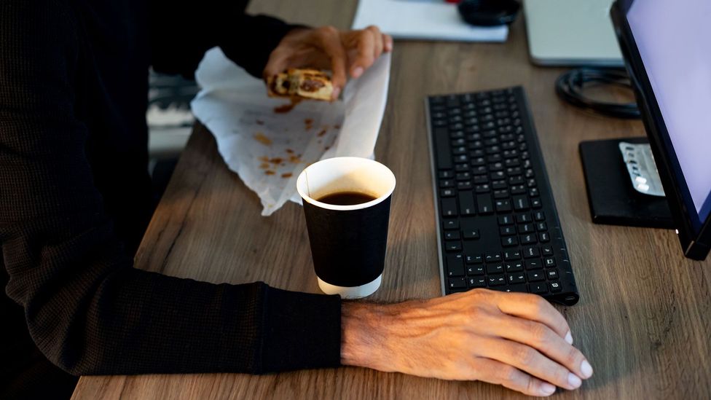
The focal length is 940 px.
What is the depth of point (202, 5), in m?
1.17
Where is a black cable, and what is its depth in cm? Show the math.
Location: (597, 76)
Opposite edges: (558, 79), (636, 103)
Size in pixels = √((636 − 558)² + (103 − 79)²) = 82 px
True size ≈ 9.5 cm
Depth = focal length × true size / size in pixels = 940 × 9.5 / 82 = 108.9 cm
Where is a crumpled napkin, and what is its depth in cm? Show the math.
Location: (283, 132)
Opposite edges: (195, 116), (379, 126)
Size in pixels = √((379 − 195)² + (126 − 116)²) = 184 px
True size ≈ 20.2 cm
Depth = focal length × true size / size in pixels = 940 × 20.2 / 184 = 103.2 cm
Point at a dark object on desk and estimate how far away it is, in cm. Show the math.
Location: (495, 198)
Opposite edges: (465, 95), (521, 290)
Size in pixels = √((521 − 465)² + (290 − 95)²) = 203 px
True size ≈ 19.2 cm
Depth = focal length × true size / size in pixels = 940 × 19.2 / 203 = 88.9 cm
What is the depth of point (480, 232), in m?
0.85
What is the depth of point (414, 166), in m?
0.97
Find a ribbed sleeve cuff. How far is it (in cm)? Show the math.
Location: (300, 331)
Opposite edges: (260, 371), (339, 296)
Size in pixels = √((339 − 260)² + (371 − 296)²) = 109 px
True size ≈ 8.9 cm
Depth = focal length × true size / size in pixels = 940 × 8.9 / 109 = 76.8 cm
